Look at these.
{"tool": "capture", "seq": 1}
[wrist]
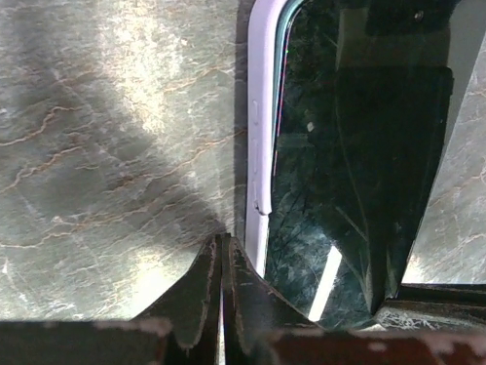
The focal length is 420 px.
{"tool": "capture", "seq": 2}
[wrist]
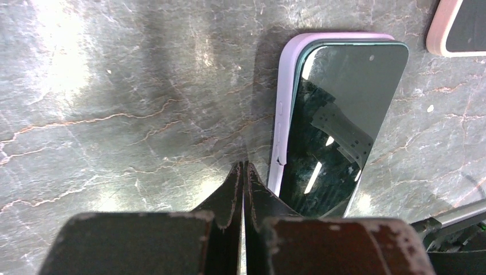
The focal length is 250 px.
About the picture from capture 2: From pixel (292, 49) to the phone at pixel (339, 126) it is 6 centimetres.
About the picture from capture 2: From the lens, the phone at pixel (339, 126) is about 15 centimetres away.
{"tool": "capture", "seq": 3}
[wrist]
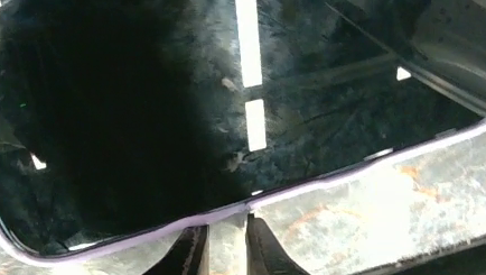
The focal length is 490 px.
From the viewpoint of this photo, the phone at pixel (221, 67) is 13 centimetres away.
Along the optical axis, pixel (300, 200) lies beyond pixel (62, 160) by 3 centimetres.
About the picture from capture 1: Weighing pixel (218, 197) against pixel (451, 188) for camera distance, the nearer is pixel (218, 197).
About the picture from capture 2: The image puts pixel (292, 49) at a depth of 12 centimetres.
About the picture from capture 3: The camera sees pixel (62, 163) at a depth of 12 centimetres.
